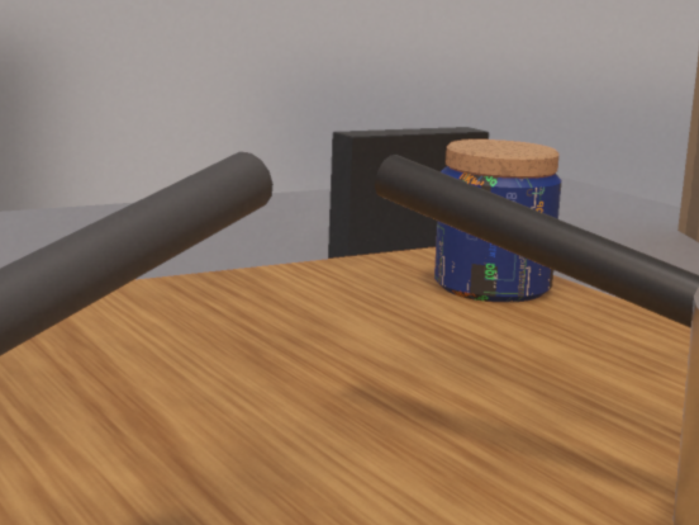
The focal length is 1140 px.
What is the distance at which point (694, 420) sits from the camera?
42.3 cm

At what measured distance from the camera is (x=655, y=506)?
1.549 feet

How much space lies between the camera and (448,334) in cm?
69.4

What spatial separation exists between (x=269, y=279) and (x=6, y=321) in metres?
0.488

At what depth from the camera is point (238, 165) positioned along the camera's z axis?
402 mm

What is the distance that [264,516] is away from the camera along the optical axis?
453 mm

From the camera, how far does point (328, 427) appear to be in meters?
0.543

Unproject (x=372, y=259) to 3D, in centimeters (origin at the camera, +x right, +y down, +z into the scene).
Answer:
(1.8, -0.2, 86.9)

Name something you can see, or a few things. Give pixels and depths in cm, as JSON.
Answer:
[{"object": "jar", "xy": [514, 180], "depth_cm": 74.4}]

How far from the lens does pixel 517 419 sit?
0.563 metres

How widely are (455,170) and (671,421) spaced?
26.0 cm

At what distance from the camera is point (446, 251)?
0.773m

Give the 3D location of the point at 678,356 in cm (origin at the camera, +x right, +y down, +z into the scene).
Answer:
(19.5, 5.6, 66.7)
